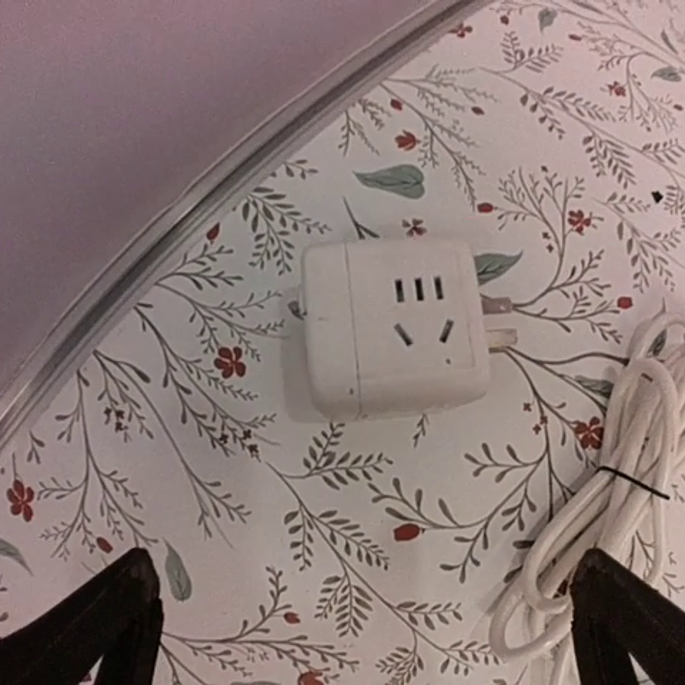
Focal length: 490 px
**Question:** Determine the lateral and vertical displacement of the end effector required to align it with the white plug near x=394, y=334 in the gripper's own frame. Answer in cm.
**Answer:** Right by 0.9 centimetres, then up by 2.4 centimetres

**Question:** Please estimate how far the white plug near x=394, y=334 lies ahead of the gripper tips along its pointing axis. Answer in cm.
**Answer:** 7.4 centimetres

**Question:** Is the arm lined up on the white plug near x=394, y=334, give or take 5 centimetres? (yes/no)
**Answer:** Yes

